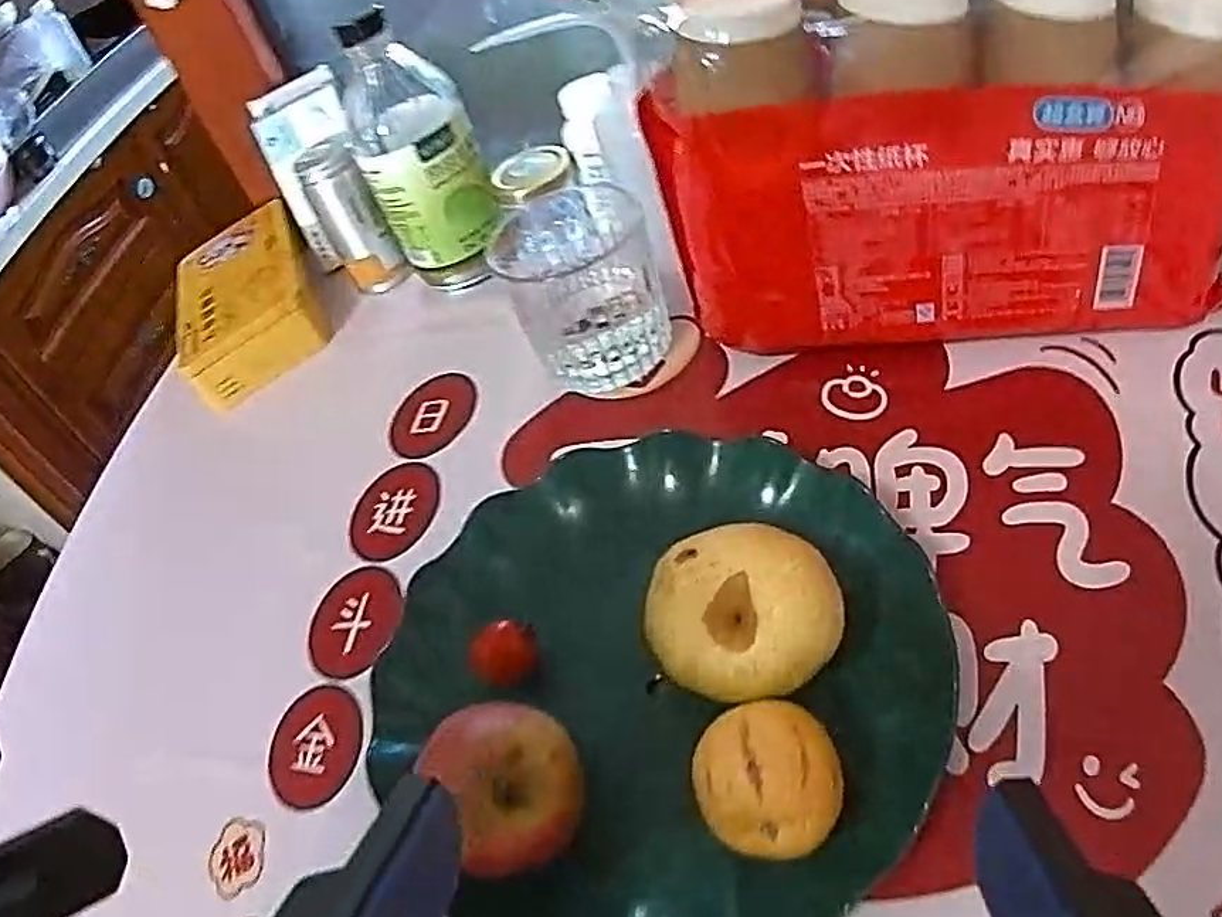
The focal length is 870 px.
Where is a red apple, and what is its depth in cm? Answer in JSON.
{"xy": [503, 763], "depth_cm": 28.8}
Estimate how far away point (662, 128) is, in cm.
34.0
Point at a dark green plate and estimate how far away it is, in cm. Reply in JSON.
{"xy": [645, 904], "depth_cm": 30.2}
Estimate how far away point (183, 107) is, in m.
1.254
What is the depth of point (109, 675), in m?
0.425
